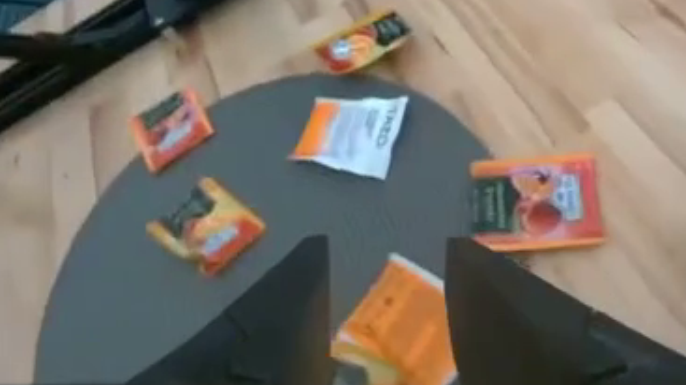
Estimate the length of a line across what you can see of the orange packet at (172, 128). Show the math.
Physical size ≈ 6.7 cm
Edges: (139, 148), (203, 110)
Apparent size = √((203 − 139)² + (148 − 110)²) = 74 px
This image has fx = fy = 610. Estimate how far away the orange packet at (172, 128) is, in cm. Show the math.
Depth = focal length × physical size ÷ apparent size = 610 × 6.7 ÷ 74 = 55.2 cm
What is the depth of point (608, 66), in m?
0.41
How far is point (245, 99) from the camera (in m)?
0.53
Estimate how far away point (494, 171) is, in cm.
39.6
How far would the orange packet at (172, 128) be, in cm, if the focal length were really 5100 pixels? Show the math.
Depth = focal length × physical size ÷ apparent size = 5100 × 6.7 ÷ 74 = 461.8 cm
